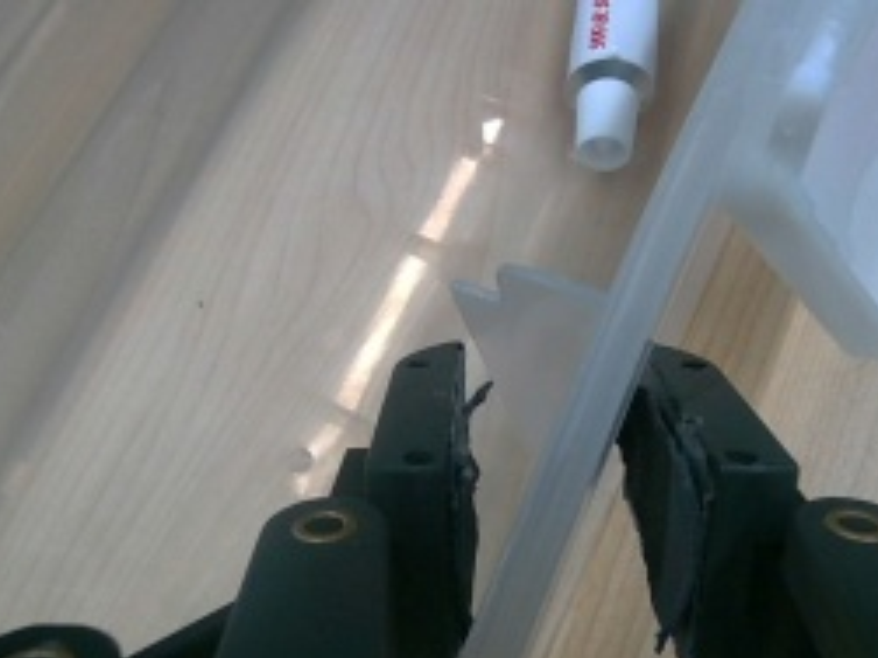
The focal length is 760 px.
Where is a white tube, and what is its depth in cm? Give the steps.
Location: (613, 47)
Endpoints: (568, 85), (652, 85)
Apparent size = 652 - 568 = 84 px
Actual size: about 2.0 cm
Depth = focal length * actual size / apparent size = 760 * 2.0 / 84 = 18.1 cm
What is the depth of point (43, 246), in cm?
20.7
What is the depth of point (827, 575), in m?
0.07
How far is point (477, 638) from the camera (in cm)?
8.1
